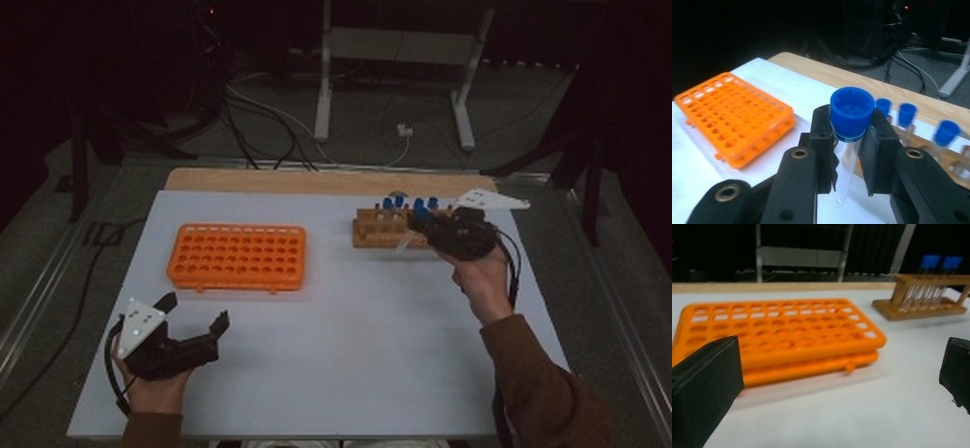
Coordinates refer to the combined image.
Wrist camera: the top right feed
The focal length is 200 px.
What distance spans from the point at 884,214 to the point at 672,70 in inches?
41.58

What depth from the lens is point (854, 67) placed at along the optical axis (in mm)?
1643

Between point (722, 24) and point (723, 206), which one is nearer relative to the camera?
point (723, 206)

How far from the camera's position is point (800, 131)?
1.177 ft

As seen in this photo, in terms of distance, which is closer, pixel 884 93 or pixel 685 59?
pixel 884 93

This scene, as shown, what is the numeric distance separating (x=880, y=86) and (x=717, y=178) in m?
0.368

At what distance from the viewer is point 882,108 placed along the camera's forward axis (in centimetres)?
19.2

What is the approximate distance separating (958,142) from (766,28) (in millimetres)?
1350

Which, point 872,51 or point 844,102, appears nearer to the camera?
point 844,102

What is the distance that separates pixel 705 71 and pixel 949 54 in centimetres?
181.5

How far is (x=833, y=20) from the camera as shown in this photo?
1474 millimetres

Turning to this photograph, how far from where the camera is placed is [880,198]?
0.250 m

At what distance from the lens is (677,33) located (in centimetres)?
90.8

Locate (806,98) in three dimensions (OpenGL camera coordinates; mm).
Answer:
(-30, 29, -432)

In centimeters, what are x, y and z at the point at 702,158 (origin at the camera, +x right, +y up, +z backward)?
(-20.0, -7.8, -34.4)

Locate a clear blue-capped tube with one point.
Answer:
[852, 114]

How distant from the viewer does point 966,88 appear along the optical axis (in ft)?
4.320

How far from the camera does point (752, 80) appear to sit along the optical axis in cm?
52.1
